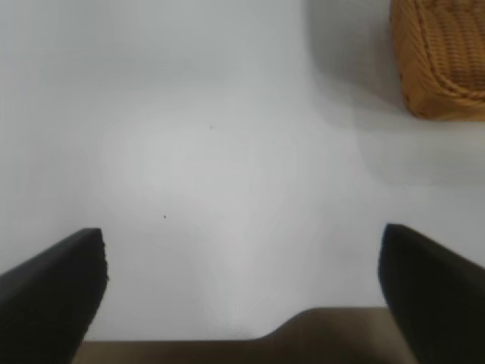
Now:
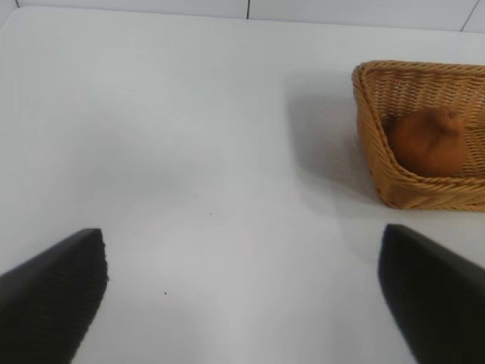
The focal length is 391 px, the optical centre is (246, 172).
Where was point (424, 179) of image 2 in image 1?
[470, 93]
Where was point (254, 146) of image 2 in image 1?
[262, 38]
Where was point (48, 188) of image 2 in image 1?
[21, 91]
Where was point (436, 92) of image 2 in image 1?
out of view
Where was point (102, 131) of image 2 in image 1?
[77, 17]
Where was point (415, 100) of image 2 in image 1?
out of view
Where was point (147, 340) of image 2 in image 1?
[147, 264]
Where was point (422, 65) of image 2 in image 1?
out of view
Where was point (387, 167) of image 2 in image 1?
[425, 76]
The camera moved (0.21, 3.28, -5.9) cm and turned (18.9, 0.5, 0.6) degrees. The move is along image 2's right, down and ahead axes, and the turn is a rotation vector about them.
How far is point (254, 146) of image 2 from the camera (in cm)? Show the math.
In image 1: (262, 38)
Lens distortion: small
Corrected for the turn = (262, 38) rotated by (-18.9, -0.5, -0.6) degrees = (257, 172)
Parallax in y = 172 − 146 = 26 px
Pixels from centre = 172 − 172 = 0 px
Depth = (focal length × move down − pixels from centre × move ahead) ÷ parallax = (391 × 3.28 − 0 × (-5.9)) ÷ 26 = (1282.48 − 0) ÷ 26 = 1282.48 ÷ 26 = 49.3 cm
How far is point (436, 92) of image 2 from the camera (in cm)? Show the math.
In image 1: out of view, so can't triangulate
Depth ≈ 49.2 cm
